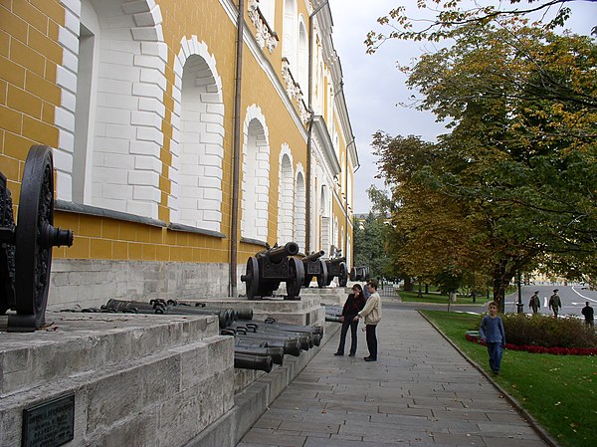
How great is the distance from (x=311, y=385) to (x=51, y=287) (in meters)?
3.68

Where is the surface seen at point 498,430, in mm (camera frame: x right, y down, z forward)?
(2065, 2131, 6332)

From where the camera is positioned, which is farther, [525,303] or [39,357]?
[525,303]

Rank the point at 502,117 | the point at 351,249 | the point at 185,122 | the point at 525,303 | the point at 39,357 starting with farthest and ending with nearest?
the point at 351,249, the point at 525,303, the point at 502,117, the point at 185,122, the point at 39,357

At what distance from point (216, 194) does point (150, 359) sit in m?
9.09

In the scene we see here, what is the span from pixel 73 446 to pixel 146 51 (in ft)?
24.8

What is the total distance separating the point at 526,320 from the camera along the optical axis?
15.6 m

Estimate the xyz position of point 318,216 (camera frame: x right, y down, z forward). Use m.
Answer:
(1.00, -0.34, 30.27)

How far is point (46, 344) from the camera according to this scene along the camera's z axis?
2697mm

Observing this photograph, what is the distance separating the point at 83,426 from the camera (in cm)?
284

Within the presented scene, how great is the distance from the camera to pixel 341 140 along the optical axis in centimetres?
4891

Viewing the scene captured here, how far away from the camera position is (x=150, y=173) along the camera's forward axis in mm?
9141

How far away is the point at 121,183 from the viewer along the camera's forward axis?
8977 mm

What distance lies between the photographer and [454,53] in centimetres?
1692

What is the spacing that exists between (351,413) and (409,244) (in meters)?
20.7

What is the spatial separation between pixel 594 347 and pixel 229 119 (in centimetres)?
1045

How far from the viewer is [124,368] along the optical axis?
3254 mm

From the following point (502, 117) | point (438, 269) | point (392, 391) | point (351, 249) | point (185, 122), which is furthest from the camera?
point (351, 249)

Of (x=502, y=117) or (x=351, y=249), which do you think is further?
(x=351, y=249)

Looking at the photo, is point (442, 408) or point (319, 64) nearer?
point (442, 408)

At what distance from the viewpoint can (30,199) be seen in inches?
119

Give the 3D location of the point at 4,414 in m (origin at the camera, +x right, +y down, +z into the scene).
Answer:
(-1.12, 0.73, 2.34)

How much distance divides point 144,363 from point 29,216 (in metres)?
1.03
